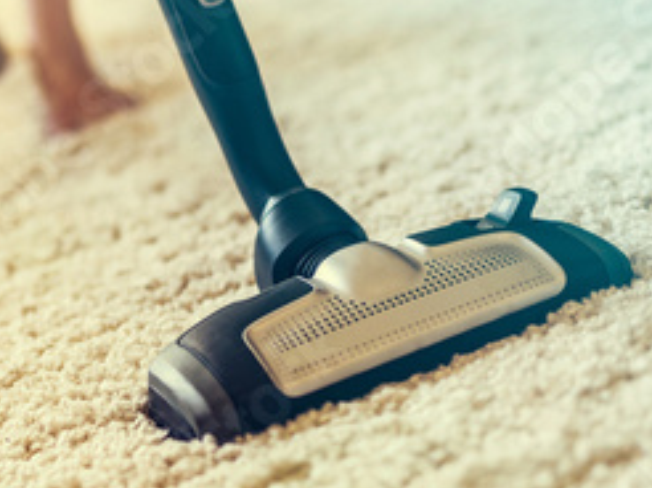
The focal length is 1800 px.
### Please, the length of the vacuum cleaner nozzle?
roughly 247 mm

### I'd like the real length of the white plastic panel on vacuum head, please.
roughly 158 mm

